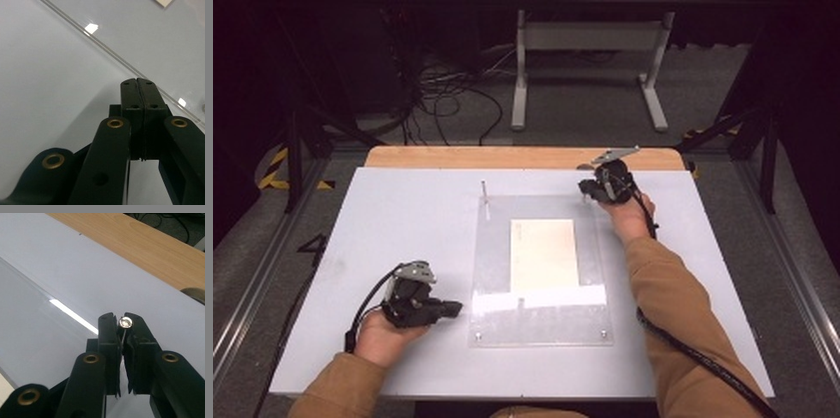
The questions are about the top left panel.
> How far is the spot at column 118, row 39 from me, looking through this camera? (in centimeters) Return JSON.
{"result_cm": 20}
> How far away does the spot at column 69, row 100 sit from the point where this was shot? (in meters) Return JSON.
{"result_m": 0.17}
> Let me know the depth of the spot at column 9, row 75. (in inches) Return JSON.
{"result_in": 7}
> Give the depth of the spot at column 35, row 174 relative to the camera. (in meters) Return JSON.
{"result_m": 0.06}
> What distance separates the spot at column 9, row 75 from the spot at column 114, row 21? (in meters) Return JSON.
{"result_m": 0.12}
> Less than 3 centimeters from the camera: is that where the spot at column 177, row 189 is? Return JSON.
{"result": false}
